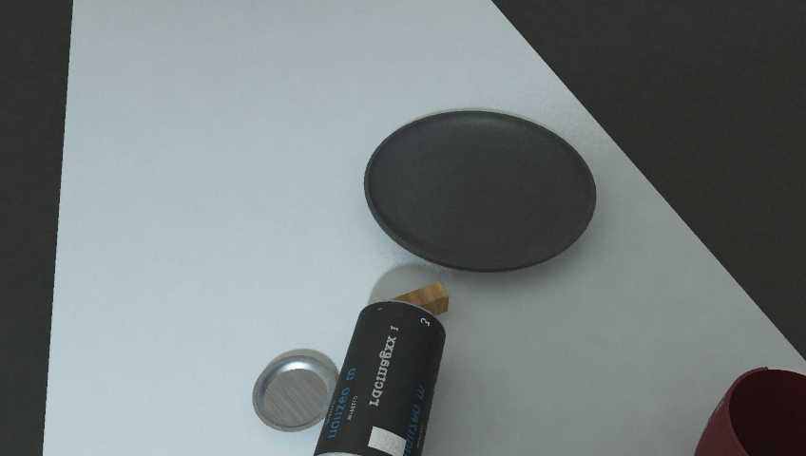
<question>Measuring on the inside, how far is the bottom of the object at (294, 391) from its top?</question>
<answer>7 mm</answer>
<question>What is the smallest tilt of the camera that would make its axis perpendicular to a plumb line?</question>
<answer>47°</answer>
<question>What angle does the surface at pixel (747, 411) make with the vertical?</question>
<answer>6°</answer>
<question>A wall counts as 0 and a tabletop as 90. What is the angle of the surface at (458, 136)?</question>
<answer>67°</answer>
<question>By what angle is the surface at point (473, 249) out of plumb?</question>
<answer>90°</answer>
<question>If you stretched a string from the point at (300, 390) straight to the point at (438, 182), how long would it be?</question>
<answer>250 mm</answer>
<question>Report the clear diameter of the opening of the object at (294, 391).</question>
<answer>56 mm</answer>
